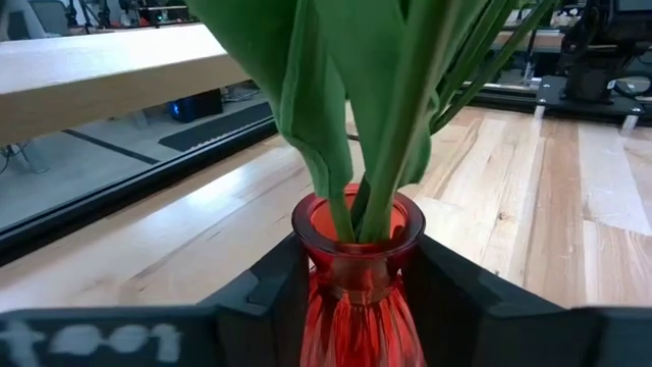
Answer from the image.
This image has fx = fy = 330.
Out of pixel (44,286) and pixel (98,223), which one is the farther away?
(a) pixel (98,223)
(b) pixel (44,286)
a
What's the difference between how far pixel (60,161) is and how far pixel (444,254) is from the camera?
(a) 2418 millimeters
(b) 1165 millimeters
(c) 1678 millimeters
a
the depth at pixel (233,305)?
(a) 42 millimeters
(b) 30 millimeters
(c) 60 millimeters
c
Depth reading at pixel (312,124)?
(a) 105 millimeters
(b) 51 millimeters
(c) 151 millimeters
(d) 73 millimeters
d
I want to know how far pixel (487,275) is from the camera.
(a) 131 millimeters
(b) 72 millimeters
b
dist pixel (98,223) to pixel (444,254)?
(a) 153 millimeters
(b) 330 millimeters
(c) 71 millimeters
b
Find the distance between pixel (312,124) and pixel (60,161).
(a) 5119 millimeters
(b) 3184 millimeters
b
